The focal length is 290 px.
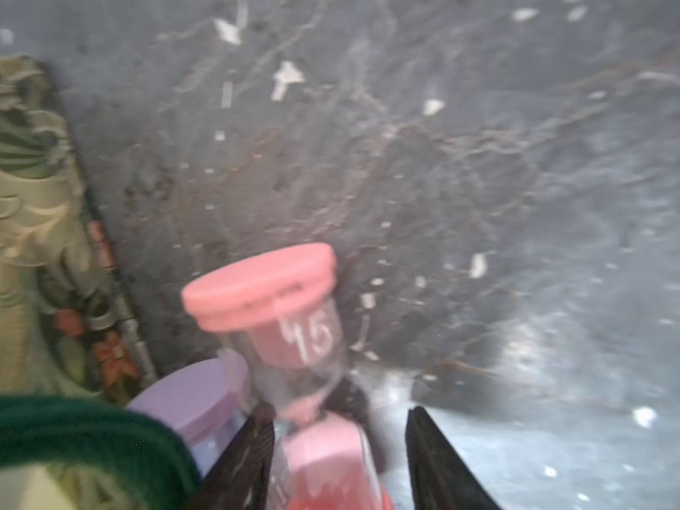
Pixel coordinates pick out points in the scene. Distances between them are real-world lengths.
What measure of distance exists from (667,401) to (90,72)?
8.60 inches

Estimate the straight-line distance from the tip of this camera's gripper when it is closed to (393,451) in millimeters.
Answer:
33

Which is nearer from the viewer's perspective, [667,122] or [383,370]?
[667,122]

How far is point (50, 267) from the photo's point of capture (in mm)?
110

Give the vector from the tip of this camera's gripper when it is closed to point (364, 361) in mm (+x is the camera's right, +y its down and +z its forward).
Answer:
(6, -14, 11)

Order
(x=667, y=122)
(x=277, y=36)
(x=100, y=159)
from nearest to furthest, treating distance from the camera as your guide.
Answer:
(x=667, y=122), (x=277, y=36), (x=100, y=159)

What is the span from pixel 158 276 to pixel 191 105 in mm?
70

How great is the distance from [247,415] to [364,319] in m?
0.05

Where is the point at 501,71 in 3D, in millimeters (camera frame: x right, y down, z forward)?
(41, -44, 72)

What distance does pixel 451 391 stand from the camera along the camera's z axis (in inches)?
3.84

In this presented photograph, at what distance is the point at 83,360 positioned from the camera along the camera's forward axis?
4.54 inches

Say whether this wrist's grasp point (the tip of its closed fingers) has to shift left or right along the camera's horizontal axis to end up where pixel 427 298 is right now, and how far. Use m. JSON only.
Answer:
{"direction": "right", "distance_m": 0.026}

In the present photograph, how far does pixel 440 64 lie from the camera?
0.08m

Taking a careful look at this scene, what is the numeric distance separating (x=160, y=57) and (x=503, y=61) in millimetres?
111

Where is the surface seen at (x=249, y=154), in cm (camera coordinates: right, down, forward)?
(-3.1, -3.3, 10.0)

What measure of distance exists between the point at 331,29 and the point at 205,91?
0.05 m

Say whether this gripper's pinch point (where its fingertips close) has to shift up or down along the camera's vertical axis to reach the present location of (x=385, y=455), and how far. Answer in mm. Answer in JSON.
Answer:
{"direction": "down", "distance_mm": 24}

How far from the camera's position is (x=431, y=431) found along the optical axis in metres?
0.08

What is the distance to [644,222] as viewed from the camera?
0.07 meters

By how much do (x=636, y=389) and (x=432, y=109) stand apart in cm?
9.4

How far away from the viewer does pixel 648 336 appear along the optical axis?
0.07 meters

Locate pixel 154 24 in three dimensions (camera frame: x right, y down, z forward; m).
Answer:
(-0.064, -0.074, 0.100)

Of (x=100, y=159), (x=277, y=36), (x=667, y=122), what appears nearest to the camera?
(x=667, y=122)

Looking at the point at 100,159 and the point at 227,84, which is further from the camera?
the point at 100,159

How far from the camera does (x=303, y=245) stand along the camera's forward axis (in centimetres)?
10.2

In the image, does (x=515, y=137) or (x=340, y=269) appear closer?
(x=515, y=137)

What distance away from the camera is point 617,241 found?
0.07m
